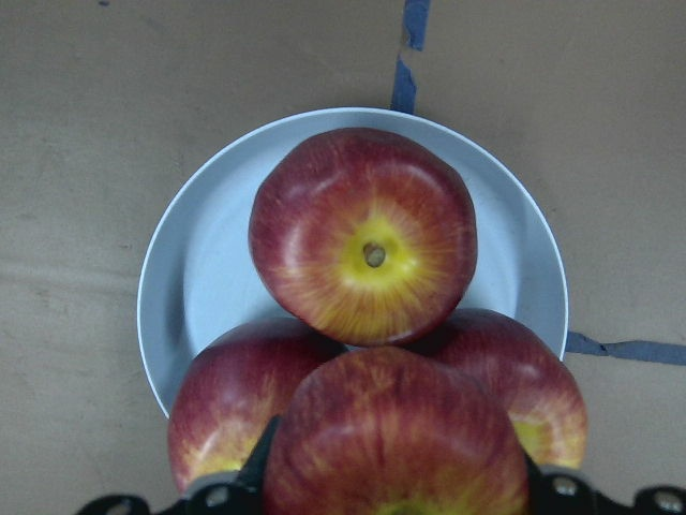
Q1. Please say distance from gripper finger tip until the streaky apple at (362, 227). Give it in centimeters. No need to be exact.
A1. 7 centimeters

